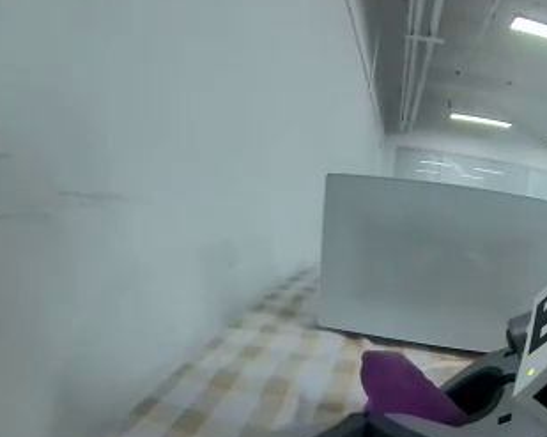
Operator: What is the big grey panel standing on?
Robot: It is standing on a surface with a checked pattern.
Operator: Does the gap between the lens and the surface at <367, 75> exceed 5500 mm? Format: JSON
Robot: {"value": false}
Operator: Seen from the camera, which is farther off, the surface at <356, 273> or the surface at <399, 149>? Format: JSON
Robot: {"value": "surface at <399, 149>"}
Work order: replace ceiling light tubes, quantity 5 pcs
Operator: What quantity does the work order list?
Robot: The work order lists a quantity of 5 pcs.
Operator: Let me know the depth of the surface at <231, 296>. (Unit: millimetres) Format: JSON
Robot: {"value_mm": 639}
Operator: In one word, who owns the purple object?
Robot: Unknown
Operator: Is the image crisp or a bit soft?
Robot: The image is a bit soft and lacks fine detail.
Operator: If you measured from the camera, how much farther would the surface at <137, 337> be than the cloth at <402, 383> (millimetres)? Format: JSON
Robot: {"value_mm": 230}
